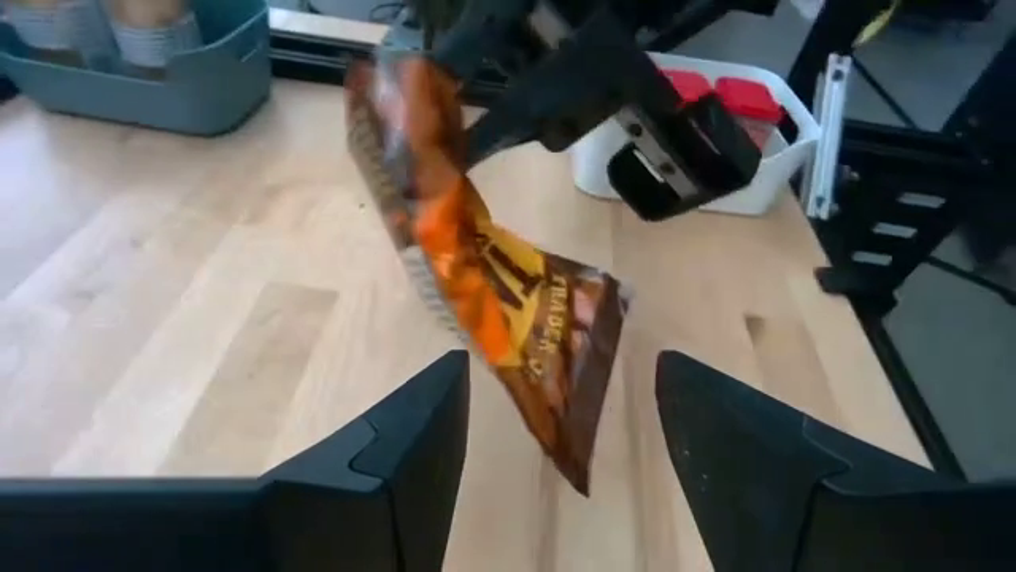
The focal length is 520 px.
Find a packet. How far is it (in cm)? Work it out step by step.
Location: (534, 307)
Endpoints: (349, 73), (604, 396)
Span in the image = √((604 - 349)² + (396 - 73)²) = 412 px
True span ≈ 11.8 cm
Depth = focal length × true span / span in the image = 520 × 11.8 / 412 = 14.9 cm
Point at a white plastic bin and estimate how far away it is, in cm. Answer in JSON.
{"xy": [591, 183], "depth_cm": 44.3}
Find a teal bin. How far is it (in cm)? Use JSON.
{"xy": [196, 102], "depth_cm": 41.7}
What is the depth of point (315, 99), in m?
0.513
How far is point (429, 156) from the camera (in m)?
0.123
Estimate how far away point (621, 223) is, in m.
0.429
